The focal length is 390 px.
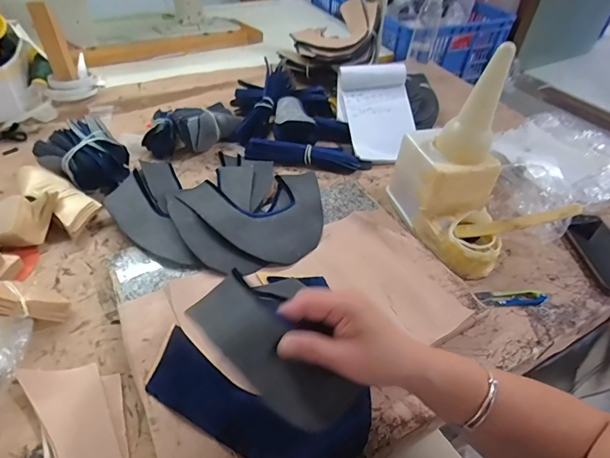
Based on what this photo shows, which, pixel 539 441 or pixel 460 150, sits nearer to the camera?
pixel 539 441

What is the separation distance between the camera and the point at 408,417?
0.41 metres

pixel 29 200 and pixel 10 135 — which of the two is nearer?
pixel 29 200

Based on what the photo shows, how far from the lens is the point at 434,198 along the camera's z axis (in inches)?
21.61

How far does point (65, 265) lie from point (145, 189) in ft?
0.49

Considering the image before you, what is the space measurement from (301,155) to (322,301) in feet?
1.38

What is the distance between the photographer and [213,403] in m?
0.38

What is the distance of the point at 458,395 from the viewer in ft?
1.06

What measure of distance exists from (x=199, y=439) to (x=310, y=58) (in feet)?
2.58

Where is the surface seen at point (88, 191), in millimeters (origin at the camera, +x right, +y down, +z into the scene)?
(-340, -59, 611)

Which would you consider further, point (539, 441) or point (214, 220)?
point (214, 220)

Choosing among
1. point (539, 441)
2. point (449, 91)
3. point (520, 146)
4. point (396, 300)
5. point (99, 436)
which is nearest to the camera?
point (539, 441)

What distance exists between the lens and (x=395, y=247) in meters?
0.54

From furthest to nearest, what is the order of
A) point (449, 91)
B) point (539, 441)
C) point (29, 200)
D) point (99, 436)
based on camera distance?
point (449, 91) > point (29, 200) > point (99, 436) > point (539, 441)

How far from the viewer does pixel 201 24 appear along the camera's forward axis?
1041 mm

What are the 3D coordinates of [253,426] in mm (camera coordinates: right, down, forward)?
(-49, 186, 366)

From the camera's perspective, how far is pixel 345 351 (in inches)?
12.21

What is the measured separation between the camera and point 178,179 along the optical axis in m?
0.65

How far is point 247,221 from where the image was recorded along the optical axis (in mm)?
543

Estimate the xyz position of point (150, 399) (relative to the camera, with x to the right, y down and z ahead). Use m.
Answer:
(-0.152, 0.168, 0.383)

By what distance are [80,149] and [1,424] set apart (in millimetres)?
380

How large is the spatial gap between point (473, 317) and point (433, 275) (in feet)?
0.23

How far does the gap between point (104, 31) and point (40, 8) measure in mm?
410
